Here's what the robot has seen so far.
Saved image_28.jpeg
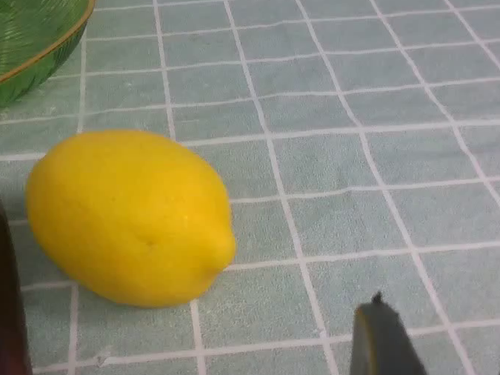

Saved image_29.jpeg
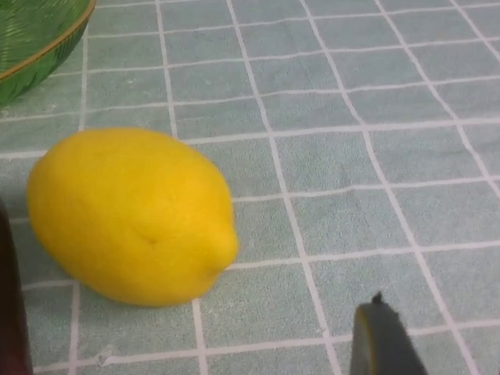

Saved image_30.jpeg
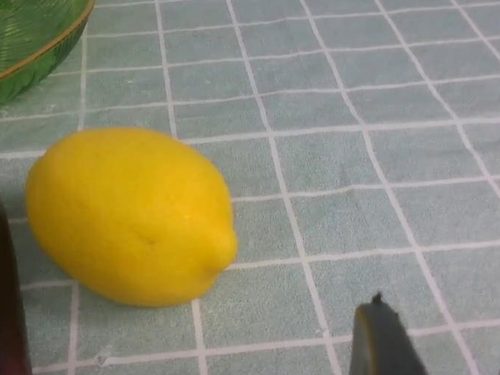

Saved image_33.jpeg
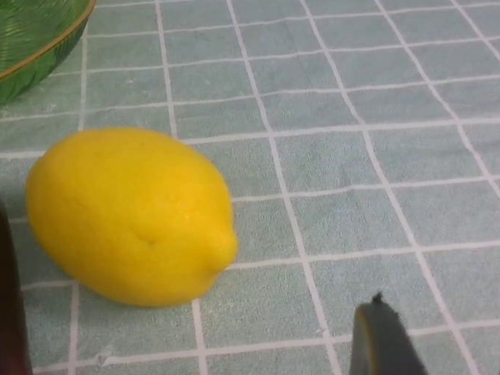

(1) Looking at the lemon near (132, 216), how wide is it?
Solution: The physical width of the lemon near (132, 216) comes out to 3.1 in.
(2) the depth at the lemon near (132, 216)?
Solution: Seen from the camera, the lemon near (132, 216) lies at a depth of 9.1 in.
